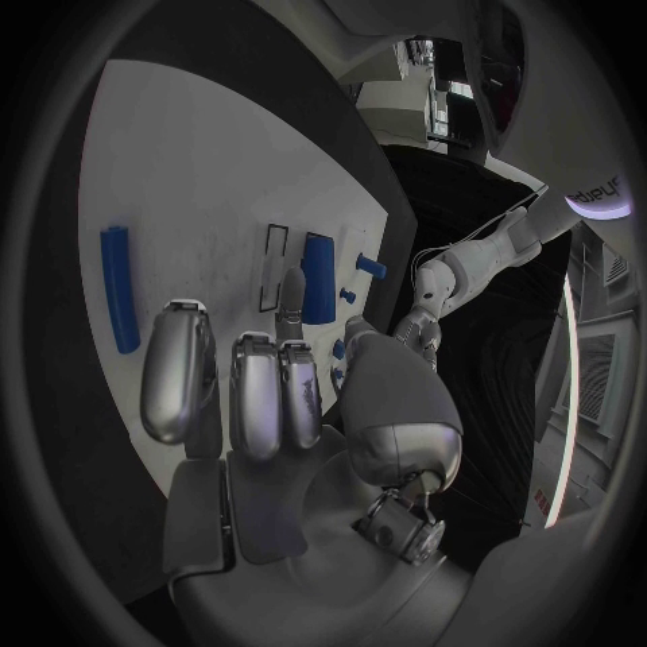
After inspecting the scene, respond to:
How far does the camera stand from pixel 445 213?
40.61 inches

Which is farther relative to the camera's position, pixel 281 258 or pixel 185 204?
pixel 281 258

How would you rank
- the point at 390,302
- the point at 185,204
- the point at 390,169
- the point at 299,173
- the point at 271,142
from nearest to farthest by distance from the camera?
the point at 185,204 → the point at 271,142 → the point at 299,173 → the point at 390,169 → the point at 390,302

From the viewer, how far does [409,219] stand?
45.9cm

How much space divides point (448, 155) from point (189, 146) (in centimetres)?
159.8

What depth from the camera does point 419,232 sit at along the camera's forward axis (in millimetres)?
1158

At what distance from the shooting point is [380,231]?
30.7 cm

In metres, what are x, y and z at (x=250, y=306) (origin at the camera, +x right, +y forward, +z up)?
(-0.057, 0.142, 0.011)

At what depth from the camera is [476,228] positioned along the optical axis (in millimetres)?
919

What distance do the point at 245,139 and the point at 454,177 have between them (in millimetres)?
1516

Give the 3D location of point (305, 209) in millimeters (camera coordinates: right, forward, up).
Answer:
(-13, 151, 82)

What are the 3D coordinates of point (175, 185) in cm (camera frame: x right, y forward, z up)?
(-7.7, 6.8, 5.9)

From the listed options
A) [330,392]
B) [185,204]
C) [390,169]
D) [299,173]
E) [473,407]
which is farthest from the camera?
[473,407]

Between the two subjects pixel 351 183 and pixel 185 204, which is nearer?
pixel 185 204

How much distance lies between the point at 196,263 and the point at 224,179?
0.147 ft

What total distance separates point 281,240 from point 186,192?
7.1cm

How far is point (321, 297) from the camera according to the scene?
15.0cm

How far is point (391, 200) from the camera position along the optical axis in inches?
12.26

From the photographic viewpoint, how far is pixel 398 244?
442 mm

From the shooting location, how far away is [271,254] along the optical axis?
12.7 cm

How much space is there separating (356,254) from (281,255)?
0.468 ft

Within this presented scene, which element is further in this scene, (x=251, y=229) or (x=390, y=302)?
(x=390, y=302)

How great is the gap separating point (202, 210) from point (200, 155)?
0.087 feet
